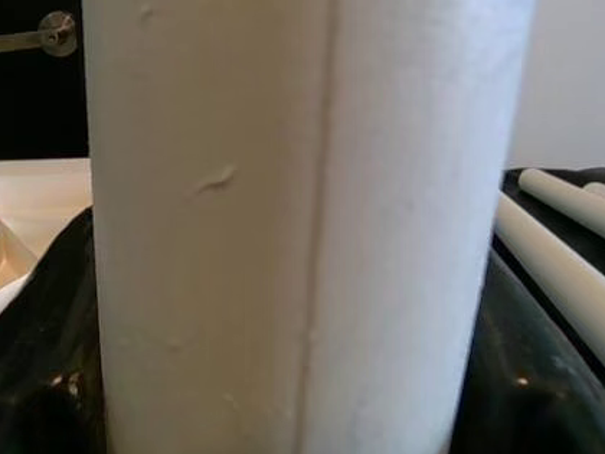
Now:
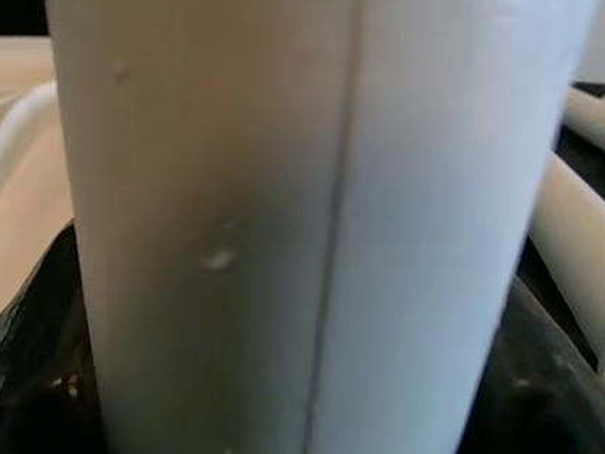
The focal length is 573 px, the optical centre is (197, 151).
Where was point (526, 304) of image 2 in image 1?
on the gripper
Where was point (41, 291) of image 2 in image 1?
on the gripper
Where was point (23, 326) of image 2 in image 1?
on the gripper
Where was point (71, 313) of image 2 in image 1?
on the gripper
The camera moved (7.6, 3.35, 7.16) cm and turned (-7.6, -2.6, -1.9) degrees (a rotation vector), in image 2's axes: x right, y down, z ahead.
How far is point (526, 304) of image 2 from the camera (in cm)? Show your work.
Same point in image 1: it moves with the camera, so can't triangulate
Depth ~ 6.4 cm
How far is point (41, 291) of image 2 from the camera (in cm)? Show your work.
Same point in image 1: it moves with the camera, so can't triangulate
Depth ~ 6.7 cm
